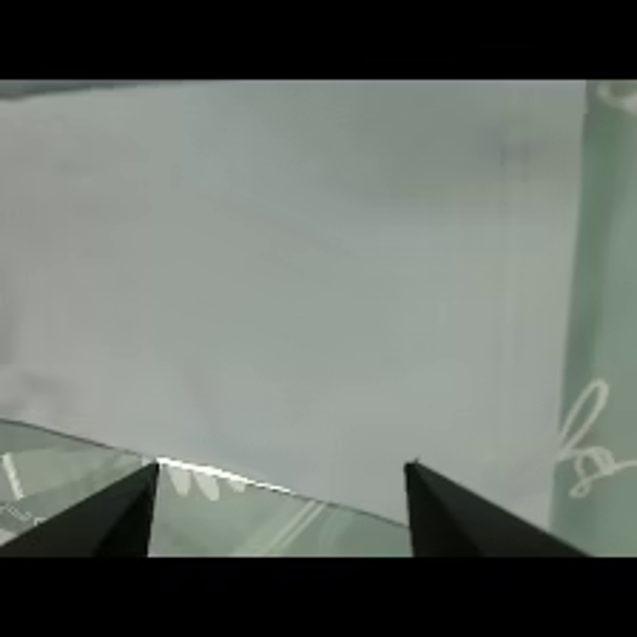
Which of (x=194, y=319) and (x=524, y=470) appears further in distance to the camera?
(x=194, y=319)

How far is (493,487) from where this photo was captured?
0.238m

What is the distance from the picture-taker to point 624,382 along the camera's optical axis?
0.664 ft

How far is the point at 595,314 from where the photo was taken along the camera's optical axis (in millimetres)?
201

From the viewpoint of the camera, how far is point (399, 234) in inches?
8.96

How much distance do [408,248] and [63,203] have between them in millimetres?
172

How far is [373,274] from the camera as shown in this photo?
23.7cm

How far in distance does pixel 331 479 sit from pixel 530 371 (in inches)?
3.92

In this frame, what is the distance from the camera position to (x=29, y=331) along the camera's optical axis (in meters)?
0.355

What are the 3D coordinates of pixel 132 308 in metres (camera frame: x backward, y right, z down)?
(-0.311, -0.069, -0.022)

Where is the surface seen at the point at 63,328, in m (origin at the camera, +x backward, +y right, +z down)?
(-0.341, -0.111, -0.014)

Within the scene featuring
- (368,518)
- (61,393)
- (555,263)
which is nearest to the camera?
(555,263)

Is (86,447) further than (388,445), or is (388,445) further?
(86,447)

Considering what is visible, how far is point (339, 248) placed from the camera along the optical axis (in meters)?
0.242

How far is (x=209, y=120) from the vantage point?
25.5cm

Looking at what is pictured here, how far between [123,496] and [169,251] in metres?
0.147

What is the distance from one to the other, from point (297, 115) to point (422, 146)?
1.91 inches

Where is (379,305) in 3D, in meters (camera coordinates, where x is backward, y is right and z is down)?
(-0.240, 0.038, -0.018)

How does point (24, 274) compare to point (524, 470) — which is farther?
point (24, 274)

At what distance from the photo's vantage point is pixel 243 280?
27.1 cm

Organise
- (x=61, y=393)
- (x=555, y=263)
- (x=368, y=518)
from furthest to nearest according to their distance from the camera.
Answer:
(x=61, y=393)
(x=368, y=518)
(x=555, y=263)

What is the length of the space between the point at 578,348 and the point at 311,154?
4.44 inches

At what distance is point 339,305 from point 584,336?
0.086 m
